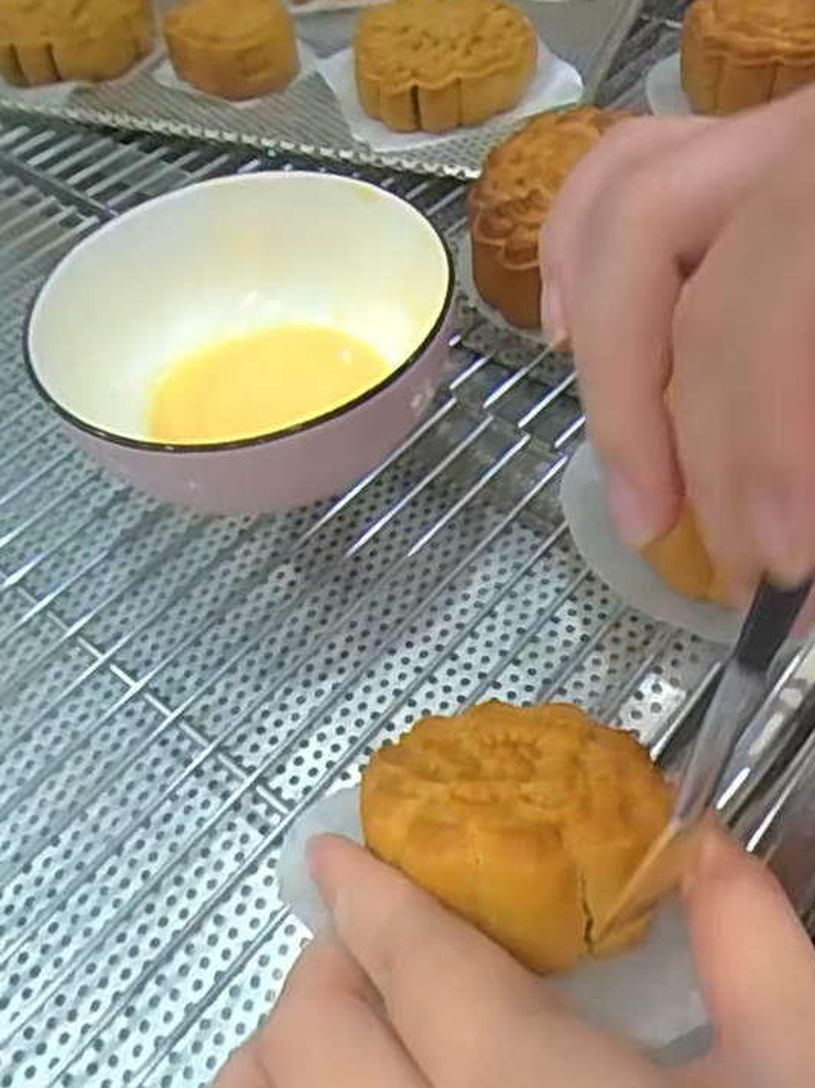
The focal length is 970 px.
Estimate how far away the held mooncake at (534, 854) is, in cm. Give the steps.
Edge pixels: (371, 757), (607, 931)
Physical size ~ 5.8 cm
Size in the image = sqrt((607 - 371)**2 + (931 - 757)**2) = 293 px
Depth = focal length * physical size / size in the image = 970 * 5.8 / 293 = 19.2 cm
